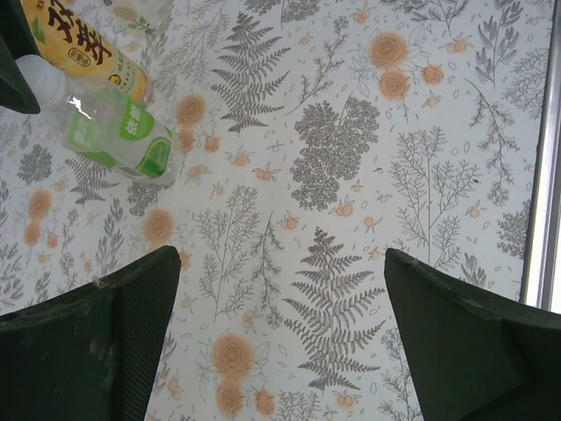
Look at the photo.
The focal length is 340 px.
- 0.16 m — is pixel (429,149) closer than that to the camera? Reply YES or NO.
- NO
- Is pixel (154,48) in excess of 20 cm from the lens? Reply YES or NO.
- YES
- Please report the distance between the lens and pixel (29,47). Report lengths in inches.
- 9.2 in
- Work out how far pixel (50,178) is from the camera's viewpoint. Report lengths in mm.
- 471 mm
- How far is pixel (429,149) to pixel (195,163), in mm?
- 260 mm
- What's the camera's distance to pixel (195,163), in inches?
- 16.2 in
